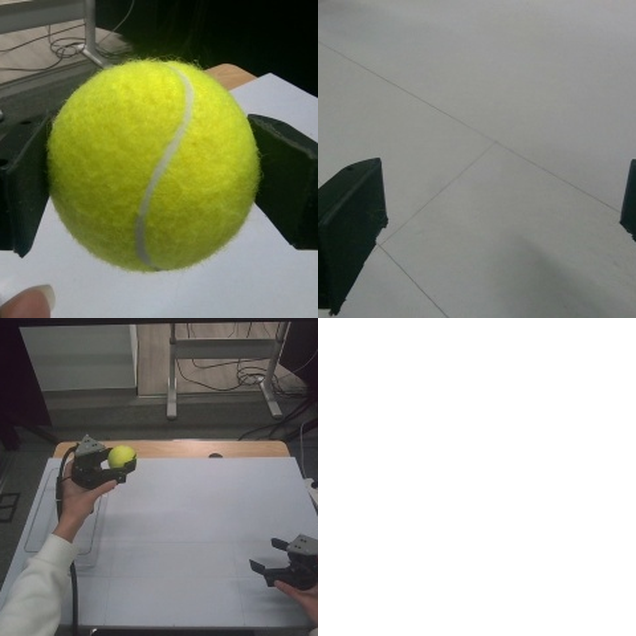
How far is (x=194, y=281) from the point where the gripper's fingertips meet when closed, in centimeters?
21.1

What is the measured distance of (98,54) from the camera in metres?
2.001

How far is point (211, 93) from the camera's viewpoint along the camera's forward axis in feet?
0.293

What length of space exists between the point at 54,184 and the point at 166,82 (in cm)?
4.8

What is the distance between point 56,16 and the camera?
166.4 centimetres

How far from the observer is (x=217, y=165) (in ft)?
0.273

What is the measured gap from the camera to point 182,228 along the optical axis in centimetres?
8.2

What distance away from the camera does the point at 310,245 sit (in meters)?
0.089

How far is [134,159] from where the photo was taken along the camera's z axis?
0.078m

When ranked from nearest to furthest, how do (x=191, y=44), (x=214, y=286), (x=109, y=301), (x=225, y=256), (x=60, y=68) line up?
(x=109, y=301)
(x=214, y=286)
(x=225, y=256)
(x=191, y=44)
(x=60, y=68)

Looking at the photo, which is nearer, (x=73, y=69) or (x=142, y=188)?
(x=142, y=188)

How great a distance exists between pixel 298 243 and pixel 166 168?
46 mm

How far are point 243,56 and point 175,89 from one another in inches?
60.88

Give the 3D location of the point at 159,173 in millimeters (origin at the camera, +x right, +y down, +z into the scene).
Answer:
(0, 4, 78)

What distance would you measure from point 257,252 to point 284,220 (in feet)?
0.787

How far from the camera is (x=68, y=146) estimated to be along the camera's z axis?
8.6 centimetres

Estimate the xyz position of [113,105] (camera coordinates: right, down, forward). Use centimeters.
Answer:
(-1.3, -1.5, 8.1)

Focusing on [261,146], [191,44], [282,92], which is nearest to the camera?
[261,146]

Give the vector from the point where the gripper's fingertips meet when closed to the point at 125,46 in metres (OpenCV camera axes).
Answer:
(-0.259, -0.866, 2.111)

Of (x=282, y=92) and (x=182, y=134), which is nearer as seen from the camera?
(x=182, y=134)

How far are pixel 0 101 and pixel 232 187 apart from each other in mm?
1765

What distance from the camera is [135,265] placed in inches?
3.58

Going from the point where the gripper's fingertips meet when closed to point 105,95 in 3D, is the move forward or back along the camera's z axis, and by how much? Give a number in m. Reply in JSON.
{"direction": "back", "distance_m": 0.024}

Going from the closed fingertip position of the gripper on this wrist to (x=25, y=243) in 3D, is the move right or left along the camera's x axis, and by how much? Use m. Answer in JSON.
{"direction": "left", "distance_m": 0.033}

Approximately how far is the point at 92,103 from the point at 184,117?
0.028 metres

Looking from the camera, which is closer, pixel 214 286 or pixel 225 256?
pixel 214 286

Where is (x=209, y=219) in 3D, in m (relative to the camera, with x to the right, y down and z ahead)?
(0.014, 0.017, 0.084)
